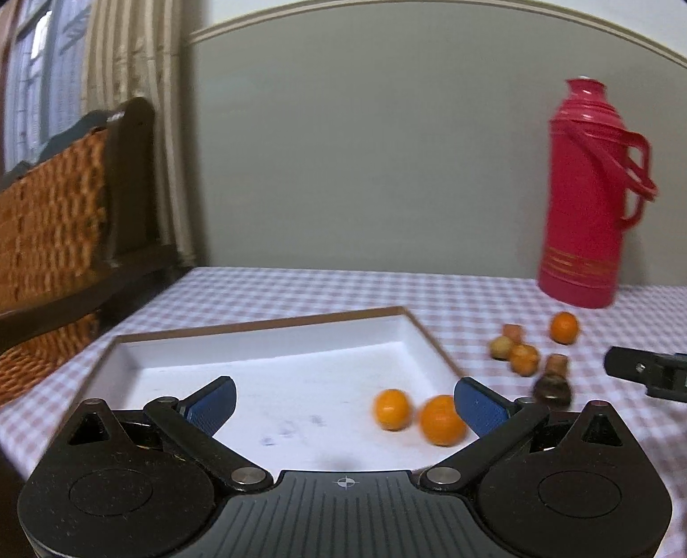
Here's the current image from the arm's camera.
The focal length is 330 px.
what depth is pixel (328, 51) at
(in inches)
21 in.

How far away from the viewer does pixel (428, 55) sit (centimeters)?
49 cm.

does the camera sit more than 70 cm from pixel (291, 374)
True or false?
False.

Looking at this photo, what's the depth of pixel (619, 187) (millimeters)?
350 mm.

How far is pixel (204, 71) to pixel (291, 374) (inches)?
26 in.

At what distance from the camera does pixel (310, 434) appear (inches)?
10 in.

